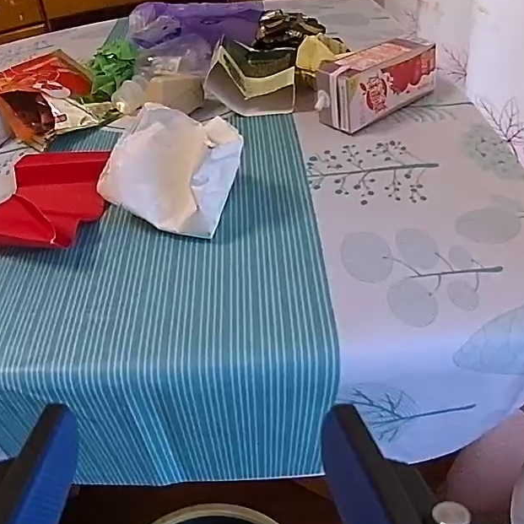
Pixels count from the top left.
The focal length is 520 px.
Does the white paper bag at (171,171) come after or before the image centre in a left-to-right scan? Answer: before
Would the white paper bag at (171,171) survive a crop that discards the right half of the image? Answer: yes
